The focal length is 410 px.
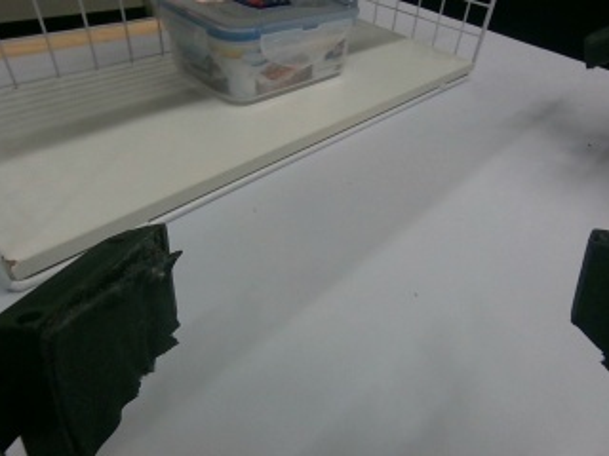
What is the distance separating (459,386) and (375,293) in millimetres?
53

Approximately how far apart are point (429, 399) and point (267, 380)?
0.06 m

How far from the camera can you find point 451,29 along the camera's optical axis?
0.50 meters

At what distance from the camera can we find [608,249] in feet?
0.26

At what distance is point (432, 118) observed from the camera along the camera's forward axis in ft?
1.06

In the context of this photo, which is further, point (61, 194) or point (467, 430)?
point (61, 194)

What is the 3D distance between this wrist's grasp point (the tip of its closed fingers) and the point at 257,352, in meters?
0.08

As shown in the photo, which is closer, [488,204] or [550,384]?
[550,384]

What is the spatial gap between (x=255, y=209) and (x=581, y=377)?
0.563 ft

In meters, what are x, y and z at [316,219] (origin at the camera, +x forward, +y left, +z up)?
(0.226, -0.007, 0.005)

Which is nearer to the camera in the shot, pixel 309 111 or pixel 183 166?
pixel 183 166

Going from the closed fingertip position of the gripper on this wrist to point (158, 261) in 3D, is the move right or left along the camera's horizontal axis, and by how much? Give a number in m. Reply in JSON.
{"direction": "left", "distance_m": 0.047}

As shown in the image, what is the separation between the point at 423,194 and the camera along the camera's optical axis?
0.815ft

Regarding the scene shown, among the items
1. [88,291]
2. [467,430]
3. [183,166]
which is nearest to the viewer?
[88,291]

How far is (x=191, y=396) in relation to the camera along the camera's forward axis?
151 millimetres

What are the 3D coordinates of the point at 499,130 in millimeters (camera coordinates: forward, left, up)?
(317, -155, 78)

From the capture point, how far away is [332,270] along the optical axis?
19.9cm

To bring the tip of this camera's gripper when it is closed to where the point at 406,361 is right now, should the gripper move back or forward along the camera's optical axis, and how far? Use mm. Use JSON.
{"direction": "forward", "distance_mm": 52}

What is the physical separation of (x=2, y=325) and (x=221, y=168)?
18.0 centimetres

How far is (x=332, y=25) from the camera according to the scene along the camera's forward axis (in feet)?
0.94

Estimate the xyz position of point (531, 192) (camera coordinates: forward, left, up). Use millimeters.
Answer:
(257, -148, 23)

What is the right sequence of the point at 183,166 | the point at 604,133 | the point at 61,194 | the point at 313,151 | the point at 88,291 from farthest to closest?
1. the point at 604,133
2. the point at 313,151
3. the point at 183,166
4. the point at 61,194
5. the point at 88,291

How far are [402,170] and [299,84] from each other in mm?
104

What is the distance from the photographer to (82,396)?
0.06 meters

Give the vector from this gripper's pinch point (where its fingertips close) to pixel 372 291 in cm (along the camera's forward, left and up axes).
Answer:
(7.8, -1.4, -2.2)

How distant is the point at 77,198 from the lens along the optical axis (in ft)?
0.67

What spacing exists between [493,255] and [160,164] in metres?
0.19
